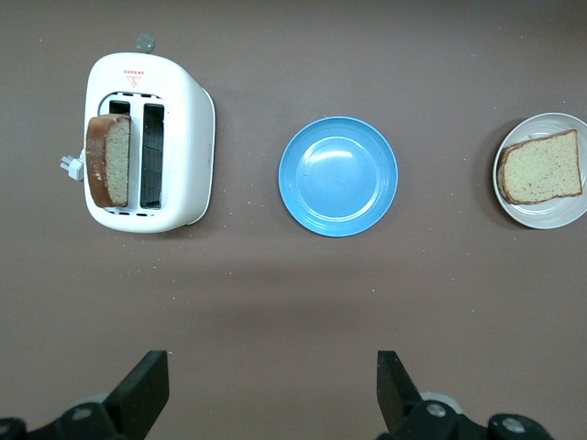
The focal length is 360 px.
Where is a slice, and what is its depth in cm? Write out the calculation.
Location: (538, 171)
Edges: (534, 139), (545, 199)
Size in pixels = √((545 − 534)² + (199 − 139)²) = 61 px
Actual size ≈ 10.7 cm
Depth = focal length × actual size ÷ size in pixels = 360 × 10.7 ÷ 61 = 63.1 cm
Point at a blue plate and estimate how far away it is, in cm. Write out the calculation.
Location: (339, 165)
Edges: (338, 116), (338, 236)
Size in pixels = 236 − 116 = 120 px
Actual size ≈ 19.7 cm
Depth = focal length × actual size ÷ size in pixels = 360 × 19.7 ÷ 120 = 59.1 cm
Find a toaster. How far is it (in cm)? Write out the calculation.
Location: (143, 86)
Edges: (146, 232), (152, 55)
Size in pixels = √((152 − 146)² + (232 − 55)²) = 177 px
Actual size ≈ 21.9 cm
Depth = focal length × actual size ÷ size in pixels = 360 × 21.9 ÷ 177 = 44.5 cm
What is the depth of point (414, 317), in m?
0.65
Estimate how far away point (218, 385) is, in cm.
64.8
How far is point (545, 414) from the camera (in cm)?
68.5
